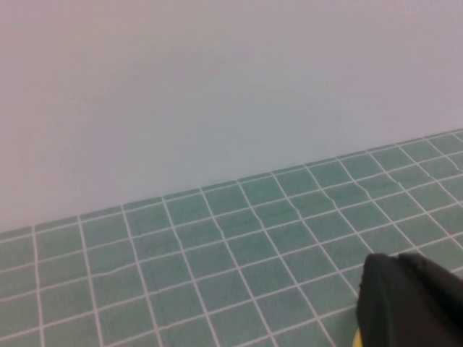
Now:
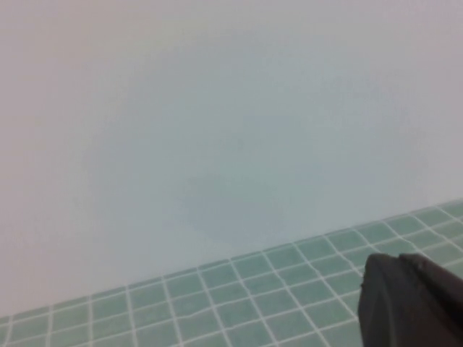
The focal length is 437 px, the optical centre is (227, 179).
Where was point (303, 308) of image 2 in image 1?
[243, 268]
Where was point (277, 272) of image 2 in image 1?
[217, 219]
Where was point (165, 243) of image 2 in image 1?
[83, 182]
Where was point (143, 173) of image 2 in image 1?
[50, 98]
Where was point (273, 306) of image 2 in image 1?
[210, 264]
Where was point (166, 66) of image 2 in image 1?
out of view
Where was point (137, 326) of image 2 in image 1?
[46, 283]
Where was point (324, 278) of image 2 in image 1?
[268, 231]
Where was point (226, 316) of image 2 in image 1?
[154, 276]
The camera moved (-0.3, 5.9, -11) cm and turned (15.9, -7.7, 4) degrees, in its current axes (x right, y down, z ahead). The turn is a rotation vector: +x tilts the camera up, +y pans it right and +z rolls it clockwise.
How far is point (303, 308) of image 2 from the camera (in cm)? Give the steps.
In image 1: (243, 268)
Lens distortion: small
With the camera's turn undone = (243, 268) rotated by (-15.9, 7.7, -4) degrees = (319, 405)
Shift in y = 405 - 308 = 97 px
Pixels from centre = 405 - 179 = 226 px
Depth = (focal length × move down - pixels from centre × move ahead) / shift = (437 × 5.9 - 226 × (-11)) / 97 = (2578.3 - (-2486)) / 97 = 5064.3 / 97 = 52.2 cm
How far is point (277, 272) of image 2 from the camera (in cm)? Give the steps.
In image 1: (217, 219)
Lens distortion: small
With the camera's turn undone = (217, 219) rotated by (-15.9, 7.7, -4) degrees = (285, 347)
Shift in y = 347 - 272 = 75 px
Pixels from centre = 347 - 179 = 168 px
Depth = (focal length × move down - pixels from centre × move ahead) / shift = (437 × 5.9 - 168 × (-11)) / 75 = (2578.3 - (-1848)) / 75 = 4426.3 / 75 = 59.0 cm
